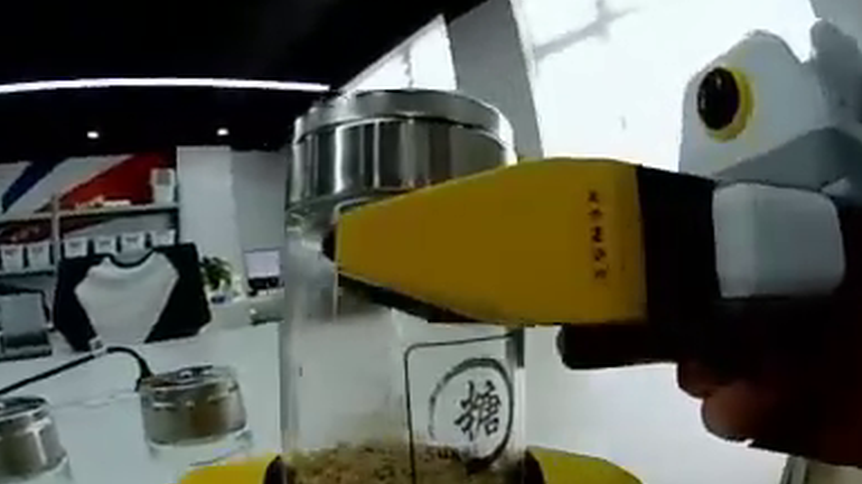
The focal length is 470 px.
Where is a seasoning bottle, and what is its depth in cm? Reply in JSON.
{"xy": [404, 408], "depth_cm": 8.2}
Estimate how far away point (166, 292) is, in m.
1.126
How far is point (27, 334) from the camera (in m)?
3.192
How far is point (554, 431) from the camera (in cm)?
28.2
